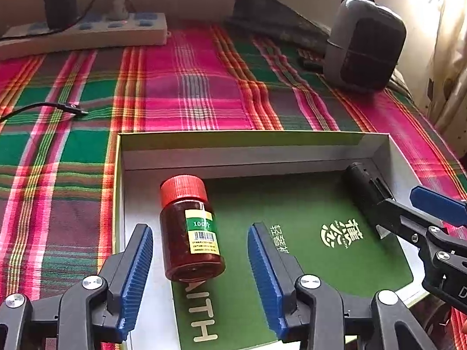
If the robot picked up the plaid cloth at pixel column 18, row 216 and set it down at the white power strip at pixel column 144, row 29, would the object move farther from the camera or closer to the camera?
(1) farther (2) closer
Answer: 1
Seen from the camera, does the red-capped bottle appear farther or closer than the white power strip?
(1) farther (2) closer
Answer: 2
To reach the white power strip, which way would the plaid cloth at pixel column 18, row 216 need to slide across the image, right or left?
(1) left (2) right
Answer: 2
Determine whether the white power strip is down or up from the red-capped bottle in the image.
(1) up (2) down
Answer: 1
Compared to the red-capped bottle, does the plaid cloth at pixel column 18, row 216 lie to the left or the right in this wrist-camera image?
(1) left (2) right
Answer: 1
